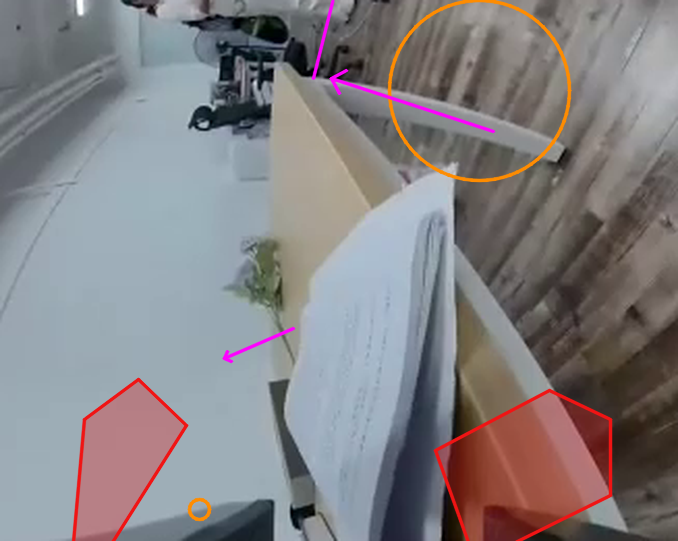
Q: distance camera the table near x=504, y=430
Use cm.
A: 8.7 cm
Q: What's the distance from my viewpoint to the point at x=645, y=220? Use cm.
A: 55.2 cm
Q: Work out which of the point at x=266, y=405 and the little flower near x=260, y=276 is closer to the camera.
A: The little flower near x=260, y=276
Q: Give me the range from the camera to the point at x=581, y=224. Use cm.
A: 72.8 cm
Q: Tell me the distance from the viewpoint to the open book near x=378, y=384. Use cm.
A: 11.3 cm
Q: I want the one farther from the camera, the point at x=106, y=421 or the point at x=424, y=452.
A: The point at x=106, y=421
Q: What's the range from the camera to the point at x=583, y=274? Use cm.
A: 71.6 cm
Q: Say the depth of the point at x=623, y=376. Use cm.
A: 56.8 cm
